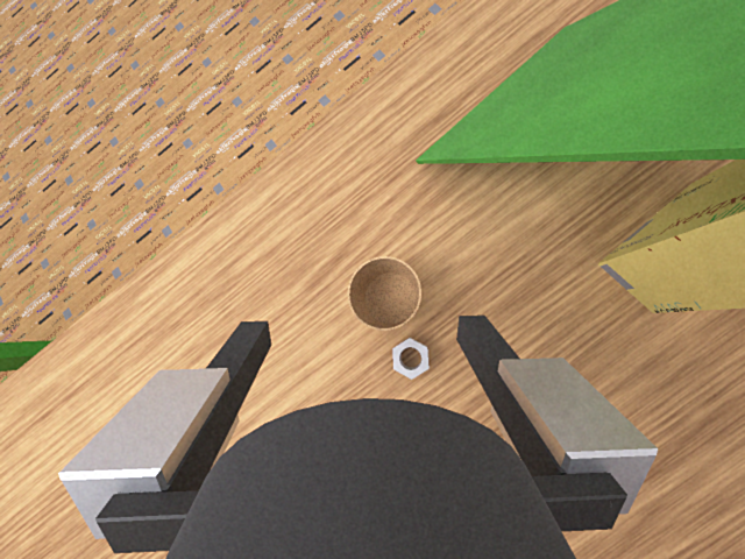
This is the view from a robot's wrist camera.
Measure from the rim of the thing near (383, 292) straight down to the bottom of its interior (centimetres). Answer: 3.8
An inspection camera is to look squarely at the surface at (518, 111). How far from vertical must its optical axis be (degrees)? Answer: 51
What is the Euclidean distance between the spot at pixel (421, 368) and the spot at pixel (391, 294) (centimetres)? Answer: 6.0
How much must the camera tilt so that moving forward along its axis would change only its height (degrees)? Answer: 14
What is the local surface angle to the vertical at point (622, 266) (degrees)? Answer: 0
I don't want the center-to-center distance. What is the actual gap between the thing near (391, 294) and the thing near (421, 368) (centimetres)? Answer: 1.1
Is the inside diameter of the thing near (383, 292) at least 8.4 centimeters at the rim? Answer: No.
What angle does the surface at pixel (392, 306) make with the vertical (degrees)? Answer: 90
